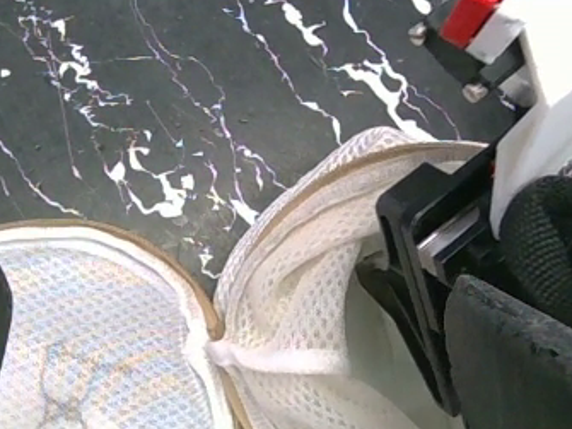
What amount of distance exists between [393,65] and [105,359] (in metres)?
0.214

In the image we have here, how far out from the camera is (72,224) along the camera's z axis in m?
0.320

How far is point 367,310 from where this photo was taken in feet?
0.953

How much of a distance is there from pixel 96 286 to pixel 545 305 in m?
0.194

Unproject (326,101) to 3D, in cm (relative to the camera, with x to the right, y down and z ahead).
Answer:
(2.1, -5.9, 38.6)

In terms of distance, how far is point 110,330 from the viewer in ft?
1.046

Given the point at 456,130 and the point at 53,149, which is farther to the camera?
the point at 456,130

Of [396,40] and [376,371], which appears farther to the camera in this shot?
[396,40]

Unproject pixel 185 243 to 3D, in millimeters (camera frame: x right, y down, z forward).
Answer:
(-48, 14, 351)

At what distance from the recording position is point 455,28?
17.7cm

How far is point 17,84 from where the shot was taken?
0.349 metres

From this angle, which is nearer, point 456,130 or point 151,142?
point 151,142

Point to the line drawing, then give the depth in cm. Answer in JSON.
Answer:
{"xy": [69, 416], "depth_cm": 30.1}

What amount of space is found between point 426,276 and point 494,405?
92mm

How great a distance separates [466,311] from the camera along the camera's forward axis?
0.137m

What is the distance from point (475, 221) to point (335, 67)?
204 mm

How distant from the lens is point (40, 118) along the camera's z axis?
1.140 feet

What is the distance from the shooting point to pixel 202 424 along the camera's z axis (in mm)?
316
